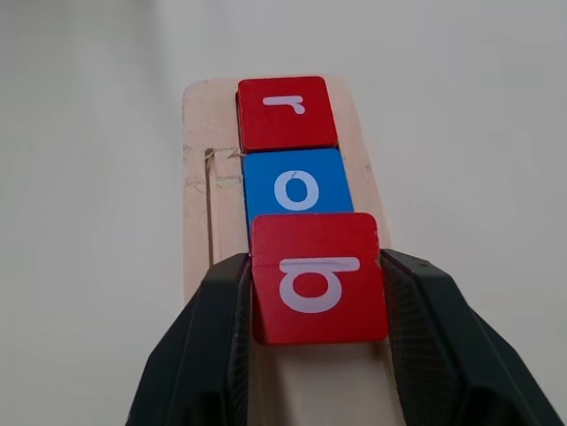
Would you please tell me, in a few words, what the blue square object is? A letter tile with an "o"
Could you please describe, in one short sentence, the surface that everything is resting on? Everything is resting on a plain, whitish surface.
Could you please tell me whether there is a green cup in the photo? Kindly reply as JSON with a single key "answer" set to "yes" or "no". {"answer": "no"}
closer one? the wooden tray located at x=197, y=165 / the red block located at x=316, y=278 red block
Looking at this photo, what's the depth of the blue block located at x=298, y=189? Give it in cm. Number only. 12.6
